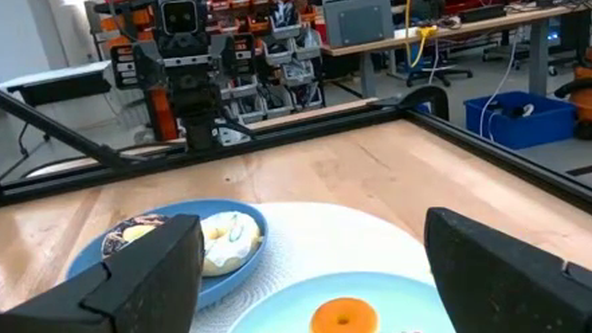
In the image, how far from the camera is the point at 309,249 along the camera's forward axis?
0.443 metres

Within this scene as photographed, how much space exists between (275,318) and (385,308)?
0.087m

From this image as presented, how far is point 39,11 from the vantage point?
3.915 m

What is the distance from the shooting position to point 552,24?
3091 mm

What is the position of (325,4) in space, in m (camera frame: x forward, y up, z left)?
(2.118, 0.797, -0.143)

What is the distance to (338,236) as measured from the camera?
1.497 ft

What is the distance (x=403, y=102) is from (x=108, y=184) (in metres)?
0.533

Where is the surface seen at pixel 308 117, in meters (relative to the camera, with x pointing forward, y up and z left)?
(0.818, 0.093, -0.022)

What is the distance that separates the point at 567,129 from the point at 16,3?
178.54 inches

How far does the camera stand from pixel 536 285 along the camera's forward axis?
0.071m

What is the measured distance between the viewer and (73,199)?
0.681 metres

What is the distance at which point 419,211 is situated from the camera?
1.574 ft

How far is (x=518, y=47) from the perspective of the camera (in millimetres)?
3746

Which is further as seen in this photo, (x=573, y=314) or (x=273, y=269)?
(x=273, y=269)

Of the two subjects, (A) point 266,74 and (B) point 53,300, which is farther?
(A) point 266,74

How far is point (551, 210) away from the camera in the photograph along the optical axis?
44.4cm

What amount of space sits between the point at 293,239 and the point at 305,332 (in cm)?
14.1

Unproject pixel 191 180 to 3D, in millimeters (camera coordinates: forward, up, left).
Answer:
(672, -22, 164)

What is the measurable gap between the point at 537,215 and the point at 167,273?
1.458 feet

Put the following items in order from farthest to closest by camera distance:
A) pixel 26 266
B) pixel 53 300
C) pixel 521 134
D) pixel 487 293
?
pixel 521 134 > pixel 26 266 > pixel 487 293 > pixel 53 300

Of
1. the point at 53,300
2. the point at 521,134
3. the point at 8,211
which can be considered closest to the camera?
the point at 53,300

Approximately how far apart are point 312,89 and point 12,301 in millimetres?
2004

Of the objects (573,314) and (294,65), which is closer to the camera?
(573,314)
